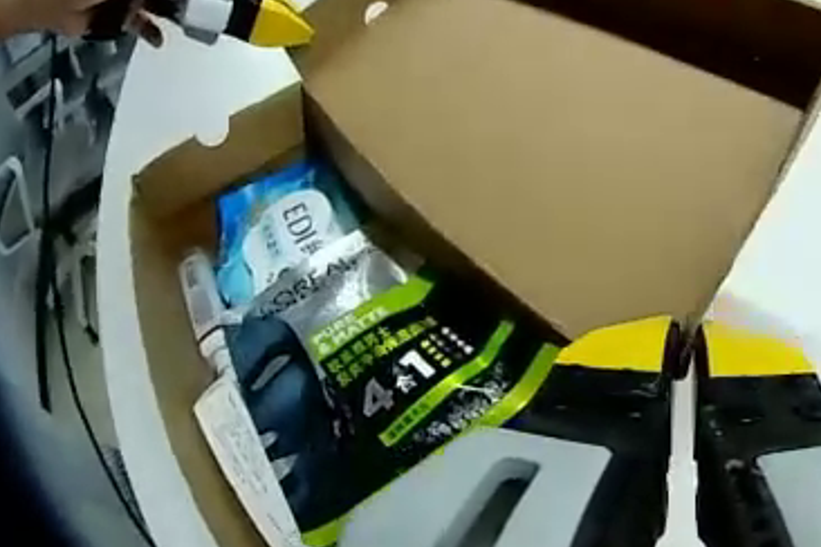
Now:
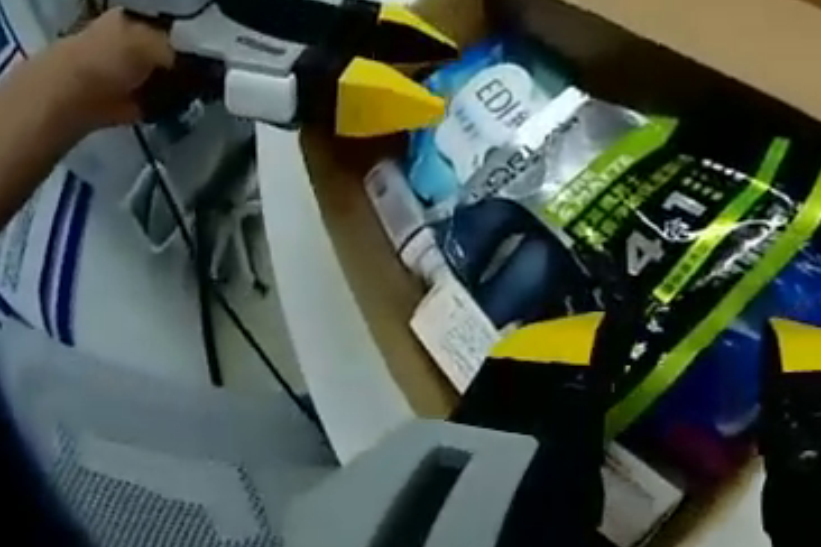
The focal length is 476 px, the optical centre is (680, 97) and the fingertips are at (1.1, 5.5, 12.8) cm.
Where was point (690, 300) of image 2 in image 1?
[405, 449]
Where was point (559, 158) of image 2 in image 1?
[334, 294]
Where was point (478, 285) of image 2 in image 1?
[250, 391]
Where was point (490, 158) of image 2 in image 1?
[282, 277]
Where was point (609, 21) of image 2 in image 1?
[386, 181]
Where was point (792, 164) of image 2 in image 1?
[512, 348]
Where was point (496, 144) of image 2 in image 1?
[290, 266]
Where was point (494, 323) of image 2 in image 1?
[257, 429]
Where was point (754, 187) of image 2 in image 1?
[477, 362]
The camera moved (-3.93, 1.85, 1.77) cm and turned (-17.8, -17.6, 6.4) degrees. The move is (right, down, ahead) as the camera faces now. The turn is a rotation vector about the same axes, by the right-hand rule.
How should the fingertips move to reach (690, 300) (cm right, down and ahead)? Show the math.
In image 1: (405, 449)
Lens distortion: too large to triangulate
Depth ≈ 13.2 cm
Right of the camera ≈ 0.3 cm
Down from the camera ≈ 6.0 cm
Offset = (right, down, depth) - fingertips = (0.3, 6.0, 13.2) - (1.1, 5.5, 12.8) = (-0.8, 0.5, 0.4) cm
Is that point where the fingertips would close? yes
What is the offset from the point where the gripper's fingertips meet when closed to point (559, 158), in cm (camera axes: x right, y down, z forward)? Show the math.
In image 1: (334, 294)
Lens distortion: too large to triangulate
Depth ≈ 20.4 cm
Right of the camera = (x - centre x) × depth / focal length = (559 - 680) × 20.4 / 476 = -5.2 cm
Down from the camera = (y - centre y) × depth / focal length = (158 - 97) × 20.4 / 476 = 2.6 cm
Offset = (right, down, depth) - fingertips = (-5.2, 2.6, 20.4) - (1.1, 5.5, 12.8) = (-6.3, -2.9, 7.6) cm
Is that point where the fingertips would close? no
